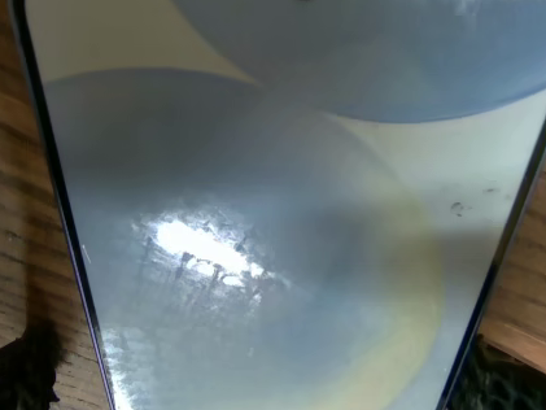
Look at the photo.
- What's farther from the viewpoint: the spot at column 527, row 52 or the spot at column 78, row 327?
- the spot at column 78, row 327
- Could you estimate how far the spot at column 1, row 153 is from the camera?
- 70 mm
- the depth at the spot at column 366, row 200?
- 69 mm
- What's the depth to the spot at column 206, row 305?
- 80 mm
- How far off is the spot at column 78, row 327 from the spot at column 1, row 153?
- 42 mm
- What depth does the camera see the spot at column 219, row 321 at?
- 82 mm
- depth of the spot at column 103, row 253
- 74 mm
